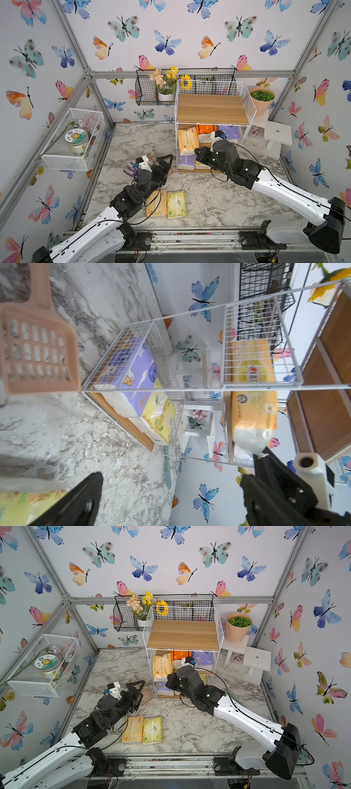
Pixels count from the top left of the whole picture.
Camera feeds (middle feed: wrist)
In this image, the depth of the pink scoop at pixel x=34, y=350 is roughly twenty centimetres.
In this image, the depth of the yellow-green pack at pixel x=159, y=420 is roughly forty centimetres.
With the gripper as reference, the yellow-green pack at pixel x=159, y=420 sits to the left.
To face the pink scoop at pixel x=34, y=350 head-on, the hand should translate eighteen centimetres left and five centimetres up.
